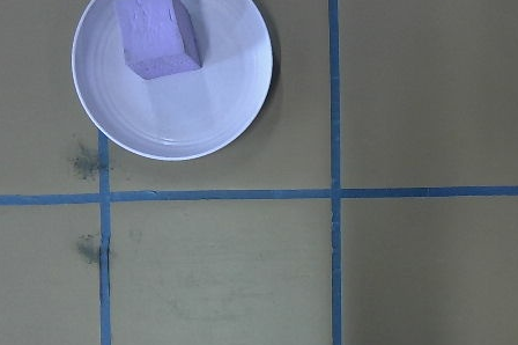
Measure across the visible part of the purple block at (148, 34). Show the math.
Actual span ≈ 7.1 cm
Endpoints: (122, 40), (192, 26)
Span in pixels = √((192 - 122)² + (40 - 26)²) = 71 px
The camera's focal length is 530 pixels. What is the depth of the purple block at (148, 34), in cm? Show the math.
Depth = focal length · actual span / span in pixels = 530 · 7.1 / 71 = 53.0 cm
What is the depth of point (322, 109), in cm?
56.6
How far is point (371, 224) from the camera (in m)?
0.57
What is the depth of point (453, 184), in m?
0.57
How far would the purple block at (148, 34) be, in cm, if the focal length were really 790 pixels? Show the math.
Depth = focal length · actual span / span in pixels = 790 · 7.1 / 71 = 79.0 cm
